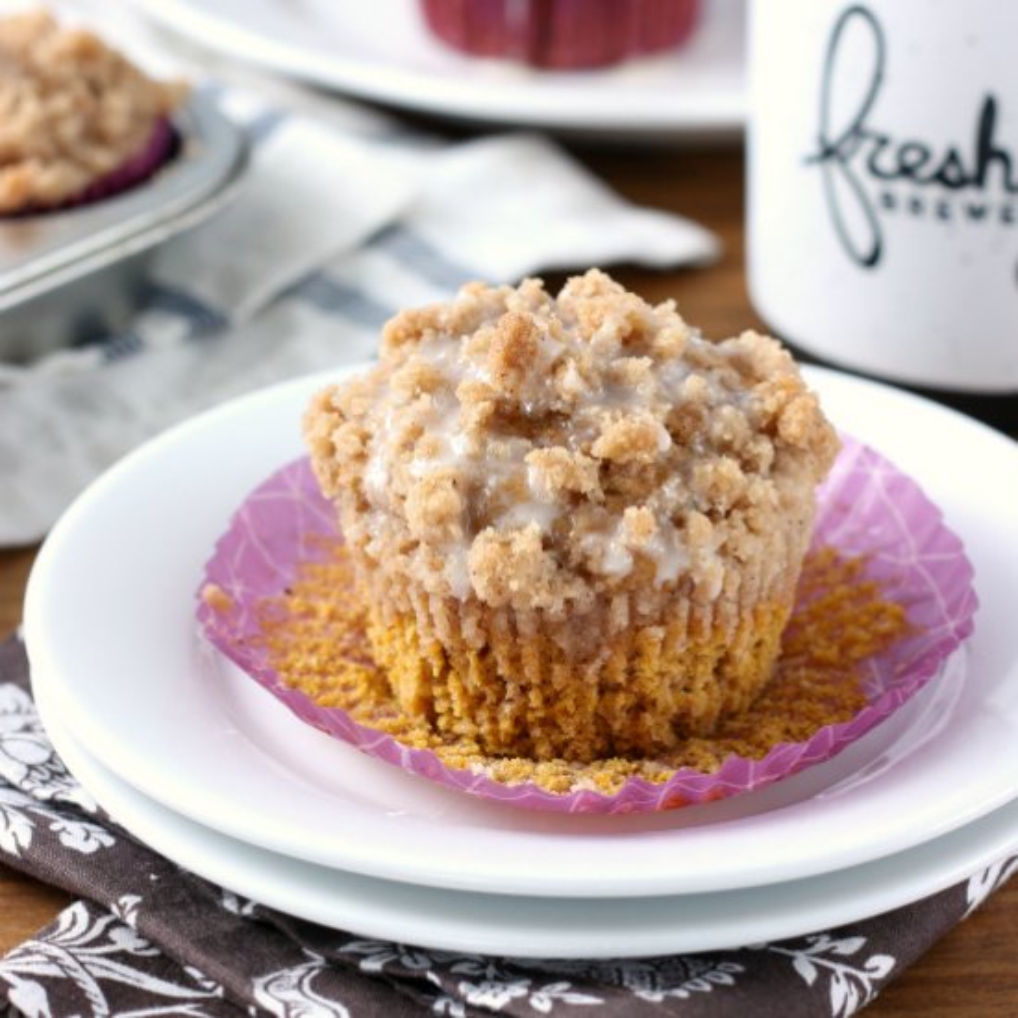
the pleated paper liner at (848, 554) length:
112 mm
longest extent of the purple cupcake liner at (843, 526):
117 mm
grip width for the muffin at (571, 515):
72 mm
the pleated paper liner at (848, 554) to the muffin at (571, 515) dist:
73 mm
the purple cupcake liner at (843, 526) observed depth:
457 mm
